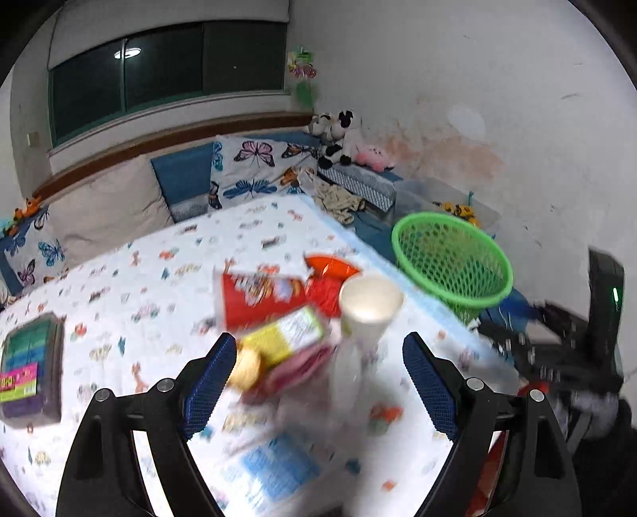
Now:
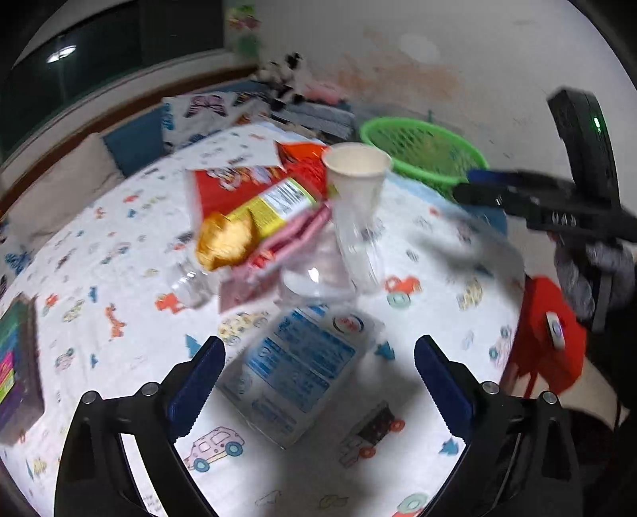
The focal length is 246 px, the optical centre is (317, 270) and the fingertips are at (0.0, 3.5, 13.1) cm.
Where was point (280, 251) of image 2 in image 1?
[282, 385]
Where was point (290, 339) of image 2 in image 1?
[275, 453]
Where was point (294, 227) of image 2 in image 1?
[299, 362]
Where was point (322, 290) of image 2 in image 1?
[310, 420]
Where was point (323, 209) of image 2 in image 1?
[326, 350]
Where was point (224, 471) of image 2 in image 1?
out of view
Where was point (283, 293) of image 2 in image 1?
[280, 413]
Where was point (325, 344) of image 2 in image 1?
[299, 464]
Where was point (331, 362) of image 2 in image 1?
[300, 478]
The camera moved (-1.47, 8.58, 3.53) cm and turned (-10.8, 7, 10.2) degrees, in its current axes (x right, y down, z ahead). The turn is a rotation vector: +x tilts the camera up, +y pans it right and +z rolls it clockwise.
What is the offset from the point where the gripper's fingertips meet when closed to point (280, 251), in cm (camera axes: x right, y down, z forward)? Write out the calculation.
In image 1: (282, 385)
Lens distortion: too large to triangulate
Estimated depth ≈ 17.9 cm
Right of the camera = (x - centre x) * depth / focal length = (280 - 317) * 17.9 / 246 = -2.7 cm
Down from the camera = (y - centre y) * depth / focal length = (251 - 270) * 17.9 / 246 = -1.4 cm
From the fingertips = (right, down, depth) - fingertips = (-2.7, -1.4, 17.9) - (0.0, 3.5, 13.1) = (-2.7, -4.9, 4.8) cm
Would closing now pinch that exact spot? no
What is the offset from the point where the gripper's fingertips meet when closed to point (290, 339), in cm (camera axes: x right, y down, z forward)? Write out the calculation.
In image 1: (275, 453)
Lens distortion: too large to triangulate
Estimated depth ≈ 15.5 cm
Right of the camera = (x - centre x) * depth / focal length = (290 - 317) * 15.5 / 246 = -1.7 cm
Down from the camera = (y - centre y) * depth / focal length = (339 - 270) * 15.5 / 246 = 4.3 cm
From the fingertips = (right, down, depth) - fingertips = (-1.7, 4.3, 15.5) - (0.0, 3.5, 13.1) = (-1.7, 0.8, 2.4) cm
Would closing now pinch that exact spot? no
